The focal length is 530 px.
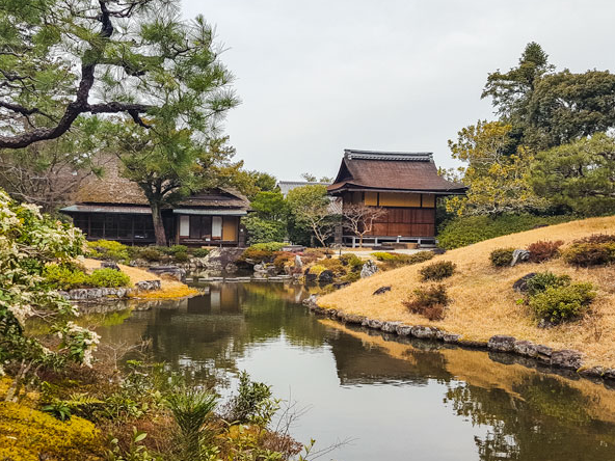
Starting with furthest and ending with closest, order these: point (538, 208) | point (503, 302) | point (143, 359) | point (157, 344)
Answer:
1. point (538, 208)
2. point (503, 302)
3. point (157, 344)
4. point (143, 359)

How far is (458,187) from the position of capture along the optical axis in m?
38.7

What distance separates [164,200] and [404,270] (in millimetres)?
22290

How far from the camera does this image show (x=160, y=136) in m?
8.41

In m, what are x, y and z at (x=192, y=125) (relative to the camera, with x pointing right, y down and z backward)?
(-1.83, -1.68, -8.38)

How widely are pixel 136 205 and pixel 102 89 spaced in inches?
1238

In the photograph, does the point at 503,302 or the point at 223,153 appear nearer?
the point at 503,302

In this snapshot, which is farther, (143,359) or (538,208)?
(538,208)

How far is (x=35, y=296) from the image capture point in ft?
16.5

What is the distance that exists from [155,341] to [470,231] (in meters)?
26.2

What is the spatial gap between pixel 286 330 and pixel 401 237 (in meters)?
25.3

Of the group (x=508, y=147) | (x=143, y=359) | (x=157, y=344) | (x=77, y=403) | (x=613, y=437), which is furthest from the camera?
(x=508, y=147)

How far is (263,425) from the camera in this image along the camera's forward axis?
6.67 meters

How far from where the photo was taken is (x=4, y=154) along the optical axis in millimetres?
27786

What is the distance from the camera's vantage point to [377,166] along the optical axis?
41.3 meters

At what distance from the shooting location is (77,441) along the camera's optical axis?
15.2ft

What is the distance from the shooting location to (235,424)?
662 cm

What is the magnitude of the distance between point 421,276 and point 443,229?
21911 millimetres

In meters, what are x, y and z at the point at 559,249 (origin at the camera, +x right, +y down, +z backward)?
(7.89, 0.60, -16.45)

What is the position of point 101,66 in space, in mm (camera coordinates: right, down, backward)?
(-3257, -2584, -8312)

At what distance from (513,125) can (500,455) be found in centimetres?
3551

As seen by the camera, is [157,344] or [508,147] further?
[508,147]

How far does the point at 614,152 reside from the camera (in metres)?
17.6
